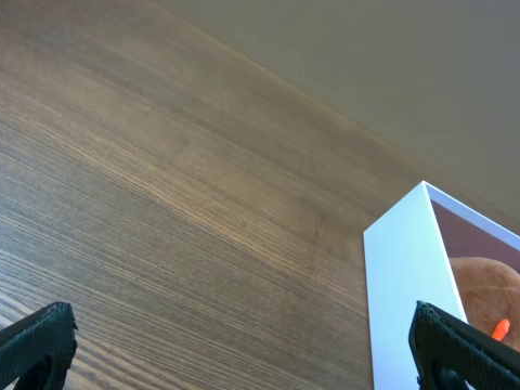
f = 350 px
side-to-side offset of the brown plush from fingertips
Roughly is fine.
Right: 9 inches.

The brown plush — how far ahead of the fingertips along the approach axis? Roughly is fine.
6 inches.

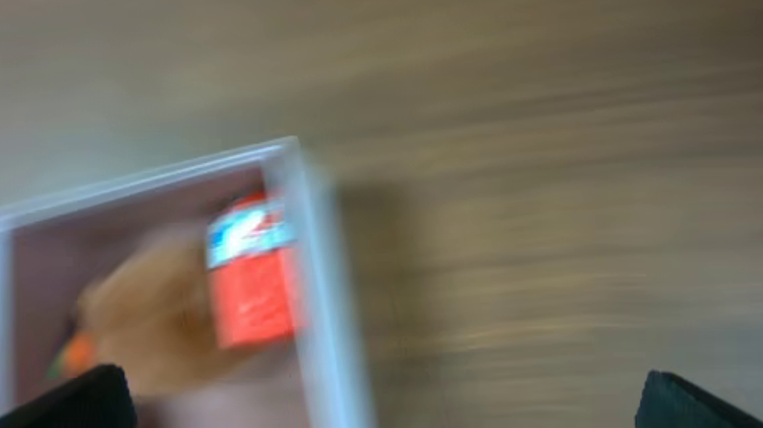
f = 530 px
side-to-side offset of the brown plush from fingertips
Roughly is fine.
Left: 5 inches.

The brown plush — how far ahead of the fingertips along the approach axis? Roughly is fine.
7 inches.

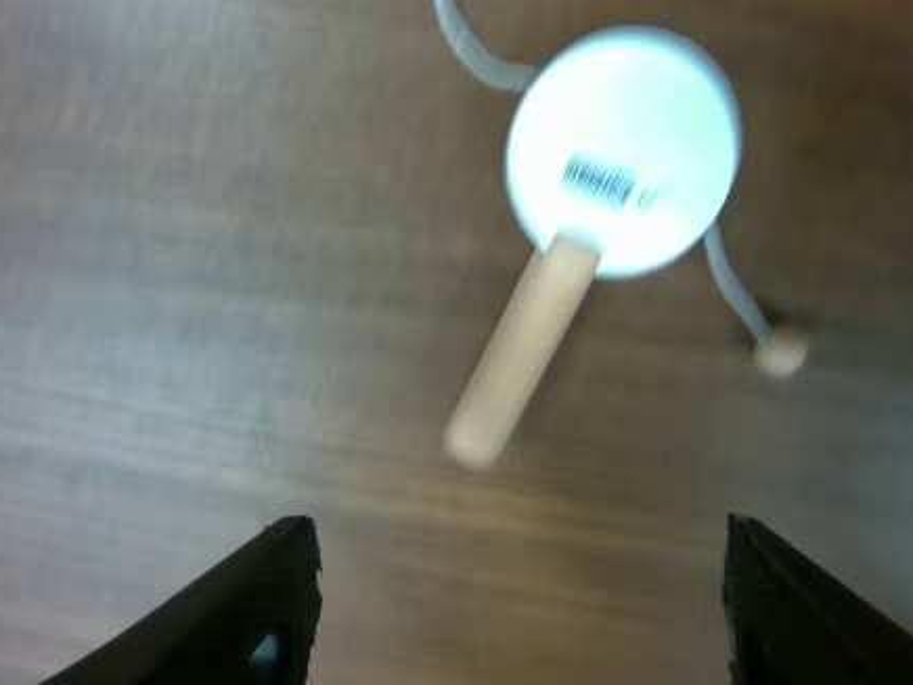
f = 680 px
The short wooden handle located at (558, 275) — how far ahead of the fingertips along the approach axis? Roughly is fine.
3 inches.

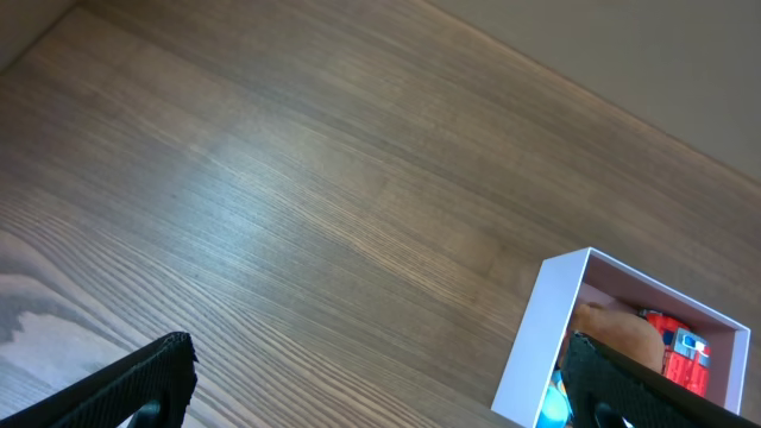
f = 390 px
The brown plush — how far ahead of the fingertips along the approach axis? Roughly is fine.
9 inches.

